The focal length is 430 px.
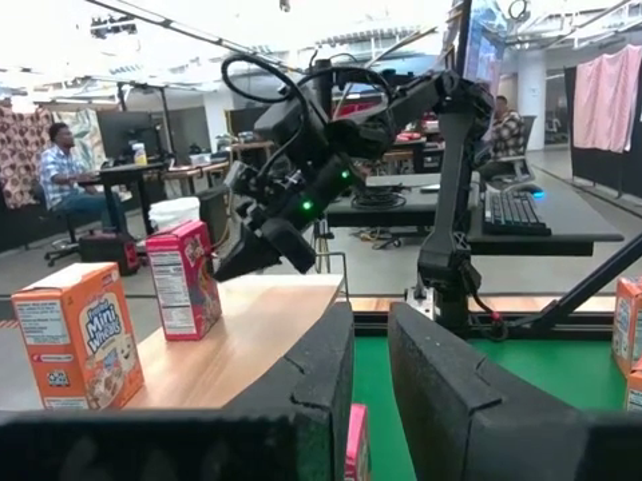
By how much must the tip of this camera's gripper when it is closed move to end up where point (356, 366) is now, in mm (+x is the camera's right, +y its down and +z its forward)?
(43, 176, 559)

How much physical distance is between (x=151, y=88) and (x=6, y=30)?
166.3 cm

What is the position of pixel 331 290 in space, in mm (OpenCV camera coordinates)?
(14, 69, 598)

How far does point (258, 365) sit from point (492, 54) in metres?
1.083

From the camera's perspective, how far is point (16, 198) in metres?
5.007

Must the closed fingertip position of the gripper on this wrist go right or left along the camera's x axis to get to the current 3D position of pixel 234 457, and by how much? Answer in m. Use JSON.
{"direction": "left", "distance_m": 0.020}

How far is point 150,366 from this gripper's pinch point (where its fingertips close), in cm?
40.0

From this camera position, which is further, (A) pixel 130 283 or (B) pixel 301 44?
(B) pixel 301 44

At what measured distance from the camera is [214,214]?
14.493ft

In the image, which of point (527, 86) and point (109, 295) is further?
point (527, 86)

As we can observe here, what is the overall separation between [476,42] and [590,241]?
54.3 cm

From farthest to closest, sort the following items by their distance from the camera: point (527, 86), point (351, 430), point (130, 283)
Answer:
point (527, 86) → point (130, 283) → point (351, 430)

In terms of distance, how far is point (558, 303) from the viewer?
2.203 ft

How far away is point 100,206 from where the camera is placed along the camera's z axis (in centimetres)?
420.3

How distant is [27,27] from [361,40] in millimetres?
3845

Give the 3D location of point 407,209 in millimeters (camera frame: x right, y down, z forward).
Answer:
(224, -81, 1120)

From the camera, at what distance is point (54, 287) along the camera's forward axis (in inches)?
12.74

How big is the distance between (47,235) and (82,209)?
1728mm

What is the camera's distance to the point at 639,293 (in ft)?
1.766

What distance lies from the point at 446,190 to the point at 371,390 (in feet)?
1.083

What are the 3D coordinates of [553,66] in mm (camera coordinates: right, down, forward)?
(2710, -2036, 4969)

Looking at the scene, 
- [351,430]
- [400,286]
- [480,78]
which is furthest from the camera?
[400,286]

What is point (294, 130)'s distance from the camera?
18.86 inches

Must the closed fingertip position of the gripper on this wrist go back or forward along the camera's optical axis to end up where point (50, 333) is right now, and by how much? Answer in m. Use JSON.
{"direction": "forward", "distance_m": 0.216}

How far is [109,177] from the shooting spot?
12.738 ft

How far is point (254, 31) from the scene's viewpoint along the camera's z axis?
504.8cm

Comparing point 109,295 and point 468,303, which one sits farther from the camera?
point 468,303
